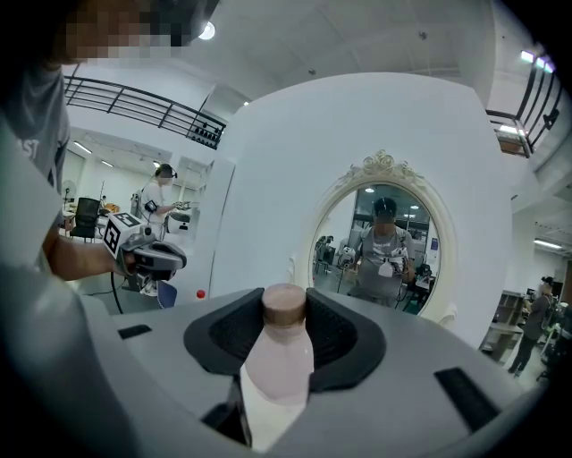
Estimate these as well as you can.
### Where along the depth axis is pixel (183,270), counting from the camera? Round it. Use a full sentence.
Pixel (183,270) sits 128 cm from the camera.

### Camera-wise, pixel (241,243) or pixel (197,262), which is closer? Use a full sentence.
Comparing how far pixel (241,243) and pixel (197,262) are from the camera, the nearer is pixel (241,243).

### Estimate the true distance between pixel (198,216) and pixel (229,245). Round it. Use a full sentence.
The estimated distance from pixel (229,245) to pixel (198,216) is 59 cm.

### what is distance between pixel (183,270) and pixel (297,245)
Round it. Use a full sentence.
The 3D distance between pixel (183,270) and pixel (297,245) comes to 145 cm.

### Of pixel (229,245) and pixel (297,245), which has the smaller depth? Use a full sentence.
Pixel (229,245) and pixel (297,245) differ in depth, and the closer of them is pixel (297,245).

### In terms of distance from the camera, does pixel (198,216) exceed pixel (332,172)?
Yes

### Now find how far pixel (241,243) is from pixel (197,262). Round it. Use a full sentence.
Pixel (197,262) and pixel (241,243) are 83 cm apart.

